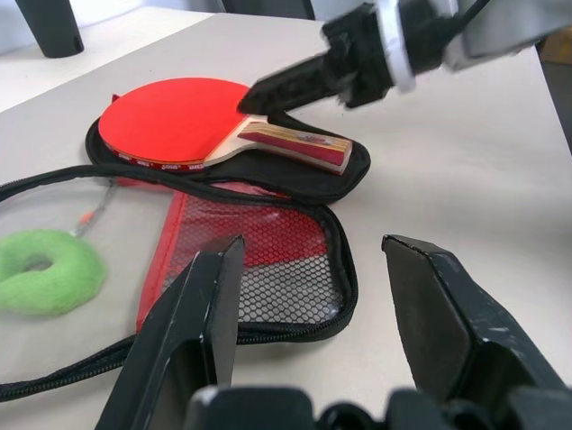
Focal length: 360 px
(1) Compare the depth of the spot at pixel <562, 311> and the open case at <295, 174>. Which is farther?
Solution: The open case at <295, 174>.
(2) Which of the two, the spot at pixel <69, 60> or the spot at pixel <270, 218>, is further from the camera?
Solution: The spot at pixel <69, 60>.
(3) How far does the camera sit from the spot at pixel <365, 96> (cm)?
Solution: 23 cm.
